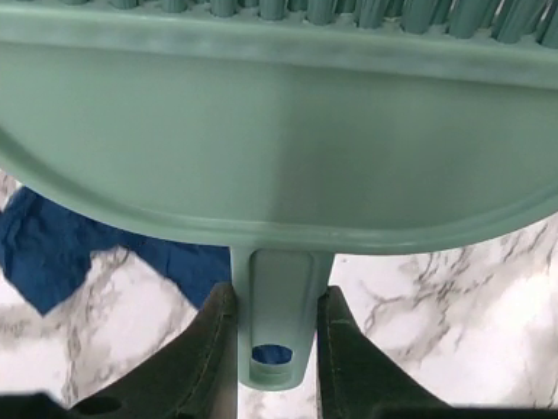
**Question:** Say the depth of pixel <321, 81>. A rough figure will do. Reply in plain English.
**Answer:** The scene depth at pixel <321, 81> is 89 mm.

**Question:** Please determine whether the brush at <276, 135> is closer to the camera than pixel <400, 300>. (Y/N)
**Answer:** Y

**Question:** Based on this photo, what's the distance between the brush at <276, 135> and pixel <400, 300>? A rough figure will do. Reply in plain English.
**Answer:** Measured in 3D, the distance from the brush at <276, 135> to pixel <400, 300> is 253 mm.

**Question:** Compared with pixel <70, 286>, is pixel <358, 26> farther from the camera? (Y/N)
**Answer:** N

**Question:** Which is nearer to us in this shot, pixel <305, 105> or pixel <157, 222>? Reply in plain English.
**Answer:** Between pixel <305, 105> and pixel <157, 222>, the one that comes first in depth is pixel <305, 105>.

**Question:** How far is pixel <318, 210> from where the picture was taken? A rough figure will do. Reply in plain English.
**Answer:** The camera's distance to pixel <318, 210> comes out to 112 mm.

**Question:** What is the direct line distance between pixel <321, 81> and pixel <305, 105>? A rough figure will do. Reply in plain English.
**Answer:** The distance from pixel <321, 81> to pixel <305, 105> is 5 mm.

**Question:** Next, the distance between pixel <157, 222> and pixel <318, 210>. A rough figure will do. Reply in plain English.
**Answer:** Going straight from pixel <157, 222> to pixel <318, 210> covers 32 mm.

